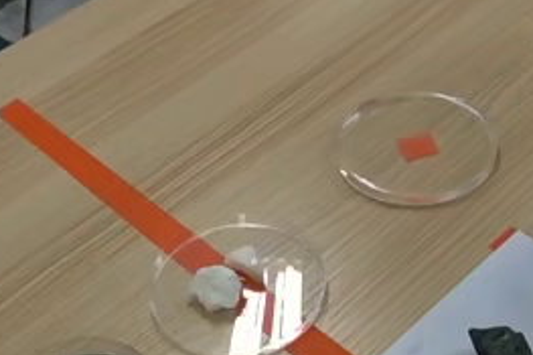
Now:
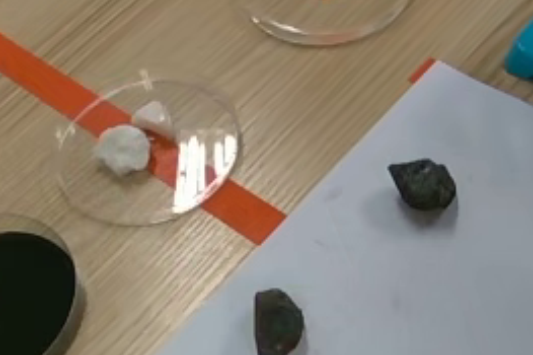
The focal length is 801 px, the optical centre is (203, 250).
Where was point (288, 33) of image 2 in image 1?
[376, 192]
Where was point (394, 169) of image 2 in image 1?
[473, 333]
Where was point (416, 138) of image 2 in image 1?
[495, 304]
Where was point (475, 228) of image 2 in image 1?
out of view
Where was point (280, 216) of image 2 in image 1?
out of view
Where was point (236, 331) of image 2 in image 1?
out of view
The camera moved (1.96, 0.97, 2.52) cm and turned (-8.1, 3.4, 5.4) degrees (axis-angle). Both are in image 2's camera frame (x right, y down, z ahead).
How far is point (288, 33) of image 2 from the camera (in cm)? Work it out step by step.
Same point in image 1: (376, 192)
Lens distortion: small
Without the rotation = (376, 192) rotated by (8.1, -3.4, -5.4) degrees = (318, 63)
Shift in x = 318 - 288 = 30 px
Pixels from centre = 318 - 203 = 115 px
Depth = (focal length * move right - pixels from centre * move ahead) / shift = (801 * 1.96 - 115 * 2.52) / 30 = (1569.96 - 289.8) / 30 = 1280.16 / 30 = 42.7 cm
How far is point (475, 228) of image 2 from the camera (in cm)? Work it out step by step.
Same point in image 1: out of view, so can't triangulate
Depth ≈ 33.8 cm
